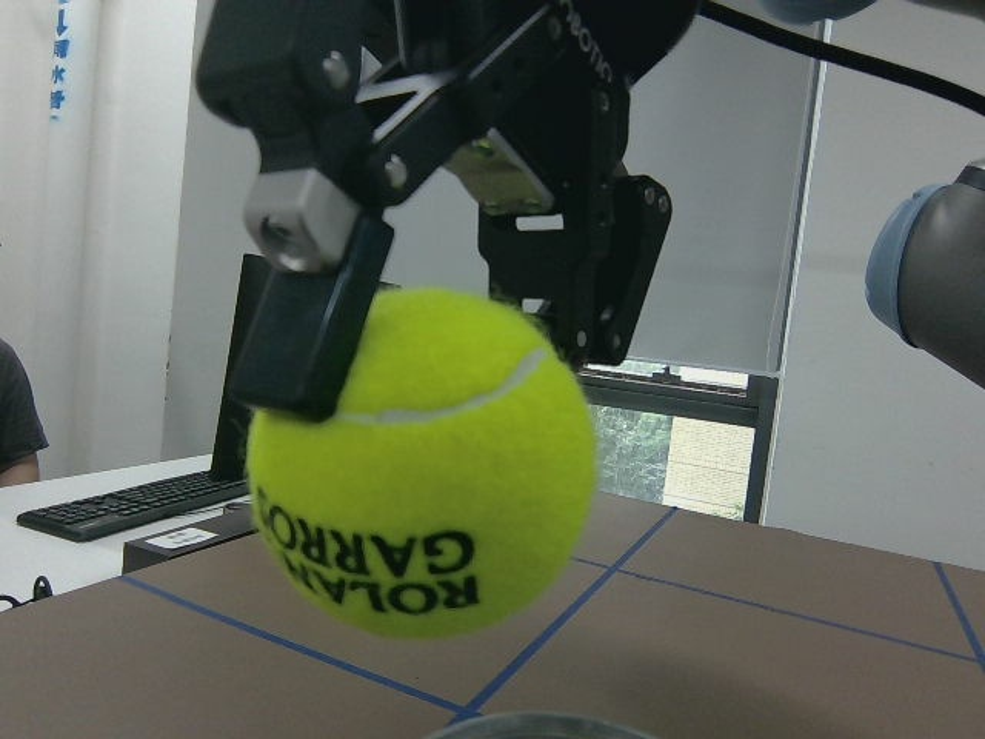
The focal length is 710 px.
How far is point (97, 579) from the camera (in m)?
0.949
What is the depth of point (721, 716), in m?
0.576
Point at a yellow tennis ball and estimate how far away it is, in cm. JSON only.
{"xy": [422, 511], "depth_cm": 11.4}
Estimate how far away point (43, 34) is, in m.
2.331
